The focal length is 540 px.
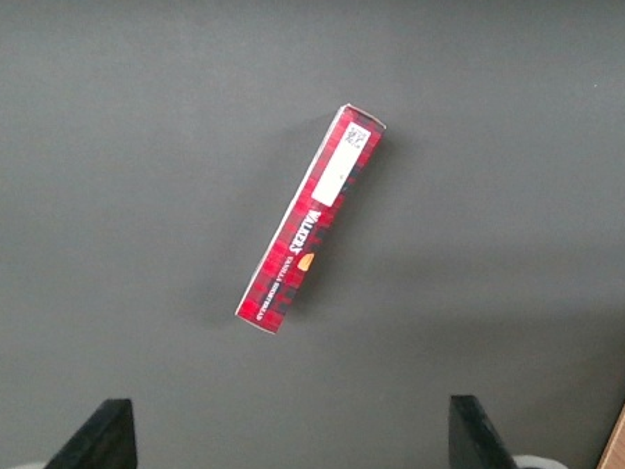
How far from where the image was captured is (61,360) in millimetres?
585

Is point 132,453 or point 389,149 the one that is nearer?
point 132,453

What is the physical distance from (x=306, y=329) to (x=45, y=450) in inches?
13.26

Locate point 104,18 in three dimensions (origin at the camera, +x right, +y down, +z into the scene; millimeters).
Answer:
(-201, -210, 525)

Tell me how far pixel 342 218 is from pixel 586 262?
26.3 centimetres

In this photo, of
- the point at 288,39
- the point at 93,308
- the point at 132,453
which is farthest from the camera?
the point at 93,308

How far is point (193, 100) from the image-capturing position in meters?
0.54

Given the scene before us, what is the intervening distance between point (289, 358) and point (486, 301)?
21.9cm

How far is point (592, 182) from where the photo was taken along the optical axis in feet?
1.79

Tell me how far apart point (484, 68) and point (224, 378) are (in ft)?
1.38

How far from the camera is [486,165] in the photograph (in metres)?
0.54

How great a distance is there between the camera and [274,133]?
0.54m

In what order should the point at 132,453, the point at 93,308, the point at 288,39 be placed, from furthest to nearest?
the point at 93,308 > the point at 288,39 > the point at 132,453

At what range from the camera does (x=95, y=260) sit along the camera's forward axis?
565 millimetres

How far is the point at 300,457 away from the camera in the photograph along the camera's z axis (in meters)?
0.60

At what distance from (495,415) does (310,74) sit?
430 mm

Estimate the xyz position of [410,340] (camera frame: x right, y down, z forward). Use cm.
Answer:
(10.6, 11.4, 57.8)

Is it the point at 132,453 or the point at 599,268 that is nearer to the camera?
the point at 132,453

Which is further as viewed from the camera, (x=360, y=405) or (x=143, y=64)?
(x=360, y=405)

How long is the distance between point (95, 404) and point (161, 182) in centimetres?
26.8

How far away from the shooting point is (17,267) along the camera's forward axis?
0.57 m

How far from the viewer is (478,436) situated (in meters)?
0.12

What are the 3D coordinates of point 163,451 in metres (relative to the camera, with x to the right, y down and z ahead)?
(-0.165, 0.241, 0.603)
